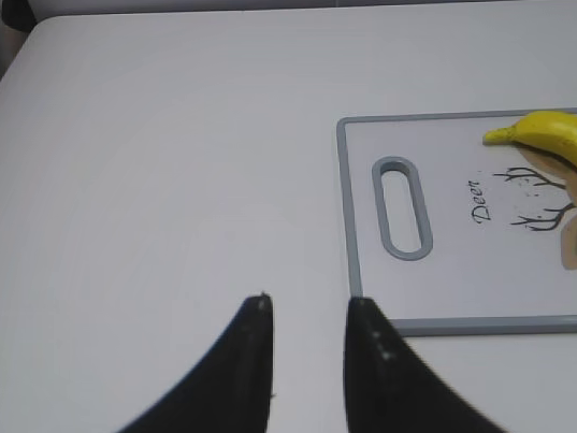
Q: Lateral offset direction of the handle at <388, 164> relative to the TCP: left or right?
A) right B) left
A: A
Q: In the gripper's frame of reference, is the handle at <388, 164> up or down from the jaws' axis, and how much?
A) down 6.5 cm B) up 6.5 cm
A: A
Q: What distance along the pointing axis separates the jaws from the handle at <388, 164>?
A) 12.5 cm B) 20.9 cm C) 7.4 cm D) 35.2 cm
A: D
